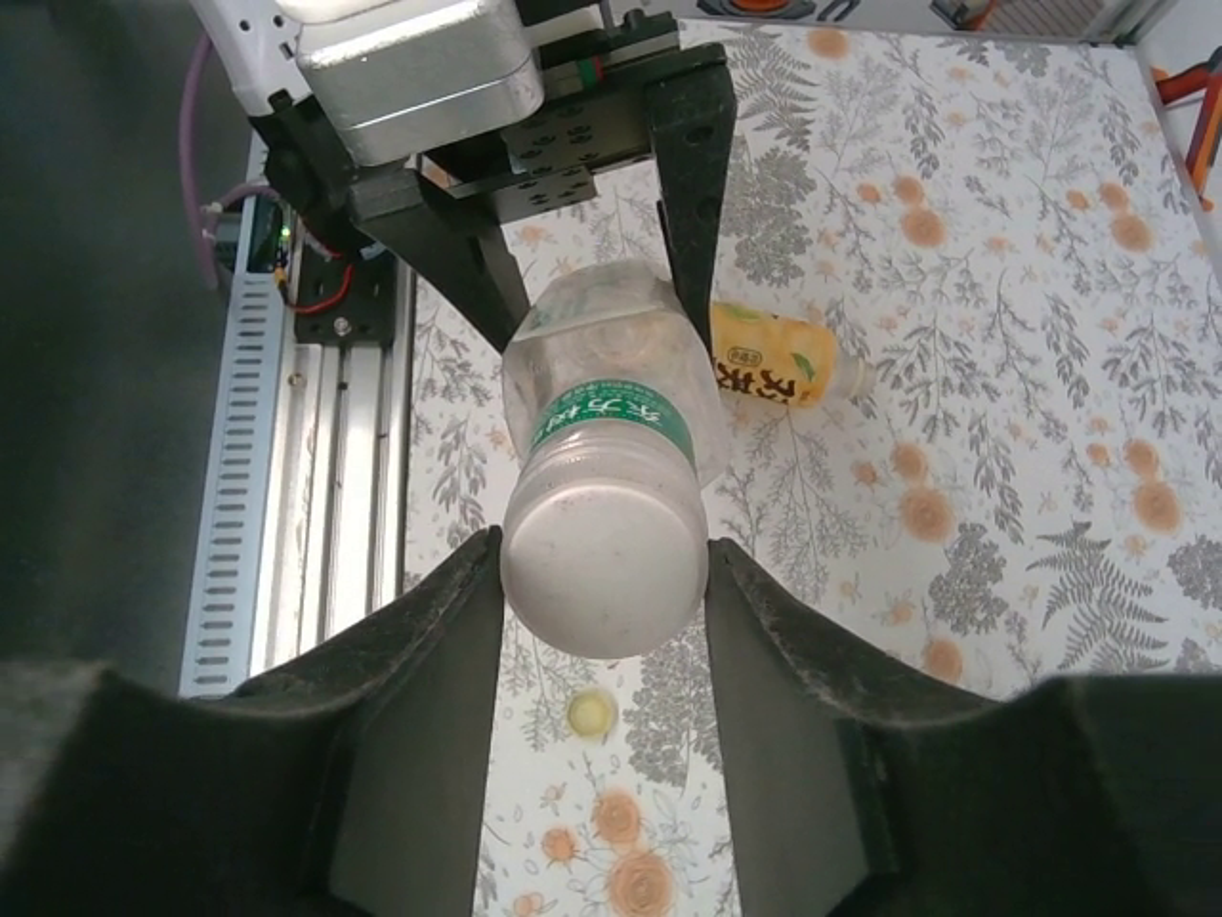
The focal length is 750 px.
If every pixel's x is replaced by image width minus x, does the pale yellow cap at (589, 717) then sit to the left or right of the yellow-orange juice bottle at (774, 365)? right
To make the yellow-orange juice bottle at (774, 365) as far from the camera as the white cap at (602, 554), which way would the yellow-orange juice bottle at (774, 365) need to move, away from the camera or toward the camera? toward the camera
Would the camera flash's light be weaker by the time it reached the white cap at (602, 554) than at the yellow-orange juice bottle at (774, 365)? no
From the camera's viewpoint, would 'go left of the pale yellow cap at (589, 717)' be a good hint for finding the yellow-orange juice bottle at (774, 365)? no
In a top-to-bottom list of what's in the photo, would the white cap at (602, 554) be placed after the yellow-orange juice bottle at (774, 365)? yes
